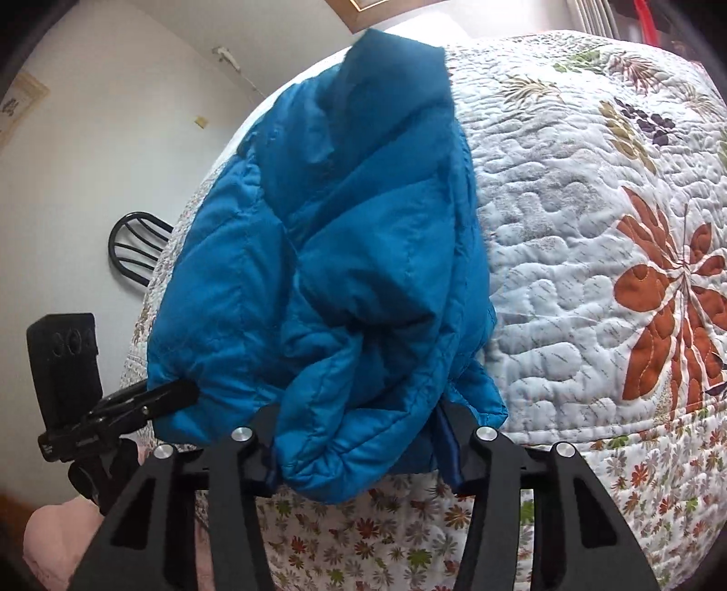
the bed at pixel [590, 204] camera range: 118 mm
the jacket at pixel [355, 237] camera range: 82 mm
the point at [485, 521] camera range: 44 mm
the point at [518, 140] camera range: 165 mm
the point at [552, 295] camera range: 122 mm
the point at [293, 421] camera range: 82 mm
